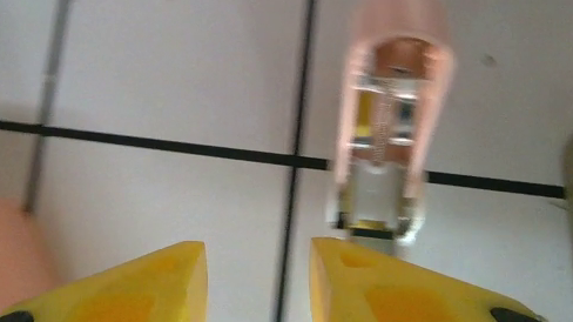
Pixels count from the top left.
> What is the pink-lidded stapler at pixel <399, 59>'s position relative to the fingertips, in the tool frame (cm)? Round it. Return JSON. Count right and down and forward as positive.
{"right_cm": 3, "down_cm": -3, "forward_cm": 3}
